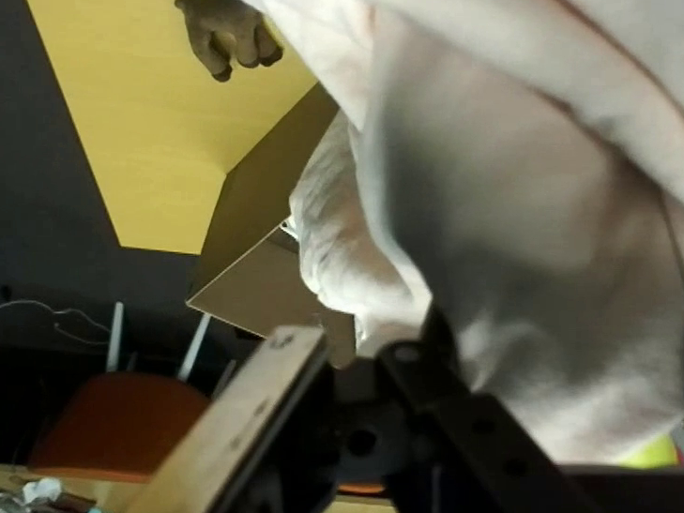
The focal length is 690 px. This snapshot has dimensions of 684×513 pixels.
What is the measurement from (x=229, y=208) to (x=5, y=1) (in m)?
1.221

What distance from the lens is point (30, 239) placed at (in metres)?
2.762

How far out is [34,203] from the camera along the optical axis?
8.436 ft

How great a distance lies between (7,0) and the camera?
74.16 inches

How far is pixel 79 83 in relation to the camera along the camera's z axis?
1106 millimetres

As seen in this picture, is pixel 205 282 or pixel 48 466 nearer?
pixel 205 282

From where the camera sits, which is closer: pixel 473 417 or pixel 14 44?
pixel 473 417

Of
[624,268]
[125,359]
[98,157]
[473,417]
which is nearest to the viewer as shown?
[473,417]

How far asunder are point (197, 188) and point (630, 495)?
1.216 metres

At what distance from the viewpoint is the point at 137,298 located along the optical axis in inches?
118.34

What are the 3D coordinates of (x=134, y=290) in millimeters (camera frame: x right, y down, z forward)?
(-830, 136, 2954)

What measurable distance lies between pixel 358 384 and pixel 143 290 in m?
2.930

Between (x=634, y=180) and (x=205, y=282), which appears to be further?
(x=205, y=282)

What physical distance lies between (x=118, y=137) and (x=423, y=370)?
1.150 meters

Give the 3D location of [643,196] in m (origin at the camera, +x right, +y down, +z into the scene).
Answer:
(0.062, -0.012, 0.134)

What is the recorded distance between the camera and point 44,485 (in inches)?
85.83

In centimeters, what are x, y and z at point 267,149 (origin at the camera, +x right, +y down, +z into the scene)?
(-11.0, -16.3, 107.0)

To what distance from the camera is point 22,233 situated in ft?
8.974

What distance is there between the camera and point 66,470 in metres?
2.186

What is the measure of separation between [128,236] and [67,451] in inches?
44.61

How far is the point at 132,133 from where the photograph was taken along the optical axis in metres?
1.172

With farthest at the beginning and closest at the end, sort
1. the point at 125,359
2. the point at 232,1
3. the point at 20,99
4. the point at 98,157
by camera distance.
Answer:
the point at 125,359 > the point at 20,99 > the point at 98,157 > the point at 232,1

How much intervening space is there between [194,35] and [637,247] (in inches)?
34.96
